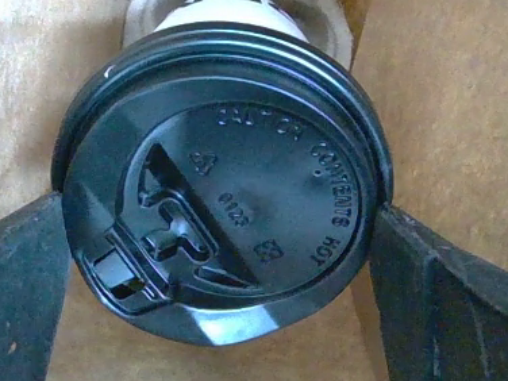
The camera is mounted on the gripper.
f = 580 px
Prompt: Jaw opening for the black plastic lid at pixel (222, 160)? Measure in millimetres.
Response: 78 mm

Prompt: From where this photo was taken, how far away is the black plastic lid at pixel (222, 160)? Measure in millimetres.
Response: 133 mm

